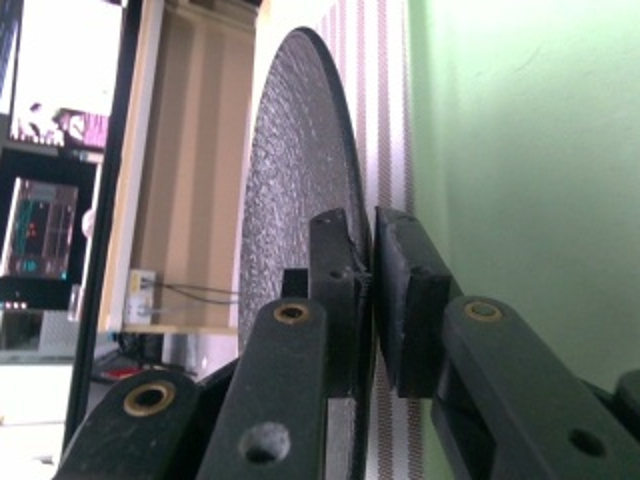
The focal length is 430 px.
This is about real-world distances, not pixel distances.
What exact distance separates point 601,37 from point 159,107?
154.3cm

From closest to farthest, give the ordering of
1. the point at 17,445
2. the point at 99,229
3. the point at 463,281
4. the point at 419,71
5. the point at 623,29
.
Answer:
1. the point at 623,29
2. the point at 463,281
3. the point at 419,71
4. the point at 99,229
5. the point at 17,445

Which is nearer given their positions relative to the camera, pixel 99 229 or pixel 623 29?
pixel 623 29

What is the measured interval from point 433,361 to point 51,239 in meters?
1.627

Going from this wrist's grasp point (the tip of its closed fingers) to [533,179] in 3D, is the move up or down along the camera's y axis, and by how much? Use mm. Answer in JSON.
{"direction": "up", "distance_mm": 28}

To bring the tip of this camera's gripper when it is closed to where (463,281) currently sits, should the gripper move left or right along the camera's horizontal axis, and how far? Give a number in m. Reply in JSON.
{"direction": "right", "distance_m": 0.050}

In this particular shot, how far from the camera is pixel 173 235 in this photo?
4.539 ft

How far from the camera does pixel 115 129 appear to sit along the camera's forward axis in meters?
1.345

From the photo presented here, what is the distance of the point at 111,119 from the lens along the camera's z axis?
1.357 m

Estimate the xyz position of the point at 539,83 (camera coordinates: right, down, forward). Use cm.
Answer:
(8.0, -5.8, 15.9)

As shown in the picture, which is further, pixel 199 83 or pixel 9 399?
pixel 9 399

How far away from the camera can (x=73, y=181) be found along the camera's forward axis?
147.2 cm

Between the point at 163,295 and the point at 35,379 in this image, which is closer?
the point at 163,295

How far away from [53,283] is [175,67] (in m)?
0.855

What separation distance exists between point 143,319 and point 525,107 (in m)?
1.241

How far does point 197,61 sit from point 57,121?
1.739 feet

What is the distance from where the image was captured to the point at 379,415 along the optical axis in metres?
0.221

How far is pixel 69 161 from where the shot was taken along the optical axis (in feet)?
4.844

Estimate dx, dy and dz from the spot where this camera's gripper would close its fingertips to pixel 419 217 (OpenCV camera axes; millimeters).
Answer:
(39, -18, 100)

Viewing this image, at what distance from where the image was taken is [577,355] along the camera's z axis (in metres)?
0.135

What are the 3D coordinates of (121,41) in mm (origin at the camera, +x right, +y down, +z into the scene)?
(-680, -680, 1457)

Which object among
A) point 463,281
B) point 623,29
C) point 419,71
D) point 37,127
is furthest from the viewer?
point 37,127

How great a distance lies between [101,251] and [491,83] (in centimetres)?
116.7

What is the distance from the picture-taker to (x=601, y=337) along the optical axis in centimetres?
13.0

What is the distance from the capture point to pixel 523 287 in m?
0.154

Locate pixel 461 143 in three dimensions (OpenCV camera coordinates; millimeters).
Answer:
(62, -42, 190)

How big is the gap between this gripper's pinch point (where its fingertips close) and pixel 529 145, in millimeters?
92
